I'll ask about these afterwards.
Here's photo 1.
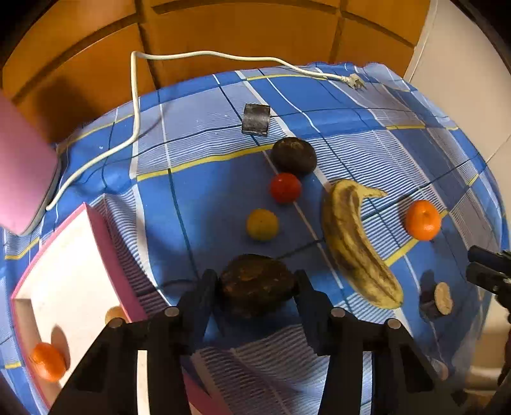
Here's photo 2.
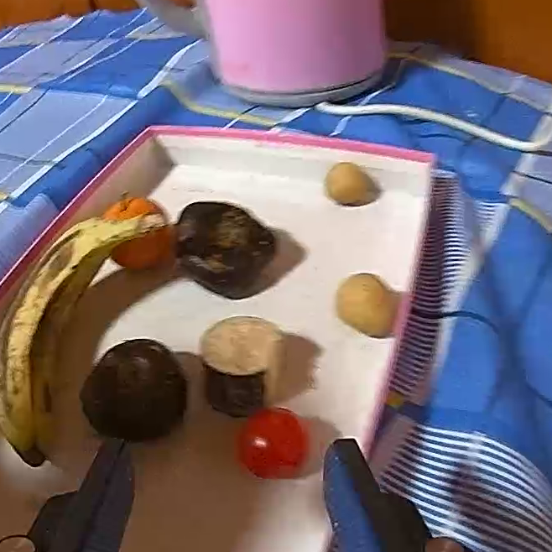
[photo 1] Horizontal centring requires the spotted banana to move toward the left.
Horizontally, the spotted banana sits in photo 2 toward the left.
